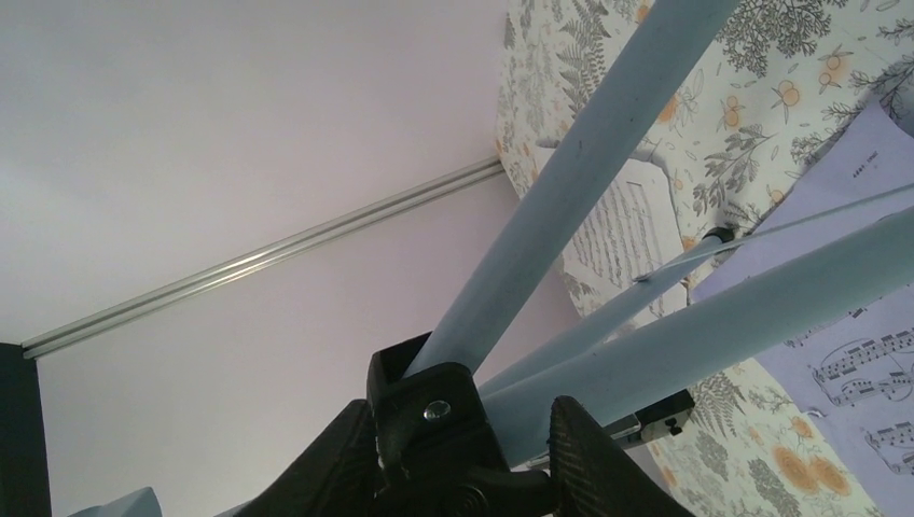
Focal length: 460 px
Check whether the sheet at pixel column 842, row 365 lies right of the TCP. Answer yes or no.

Yes.

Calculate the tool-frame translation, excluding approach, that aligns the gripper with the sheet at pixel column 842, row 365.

24.6 cm to the right, 11.9 cm down.

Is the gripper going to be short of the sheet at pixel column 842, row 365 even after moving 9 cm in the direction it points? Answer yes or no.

Yes.

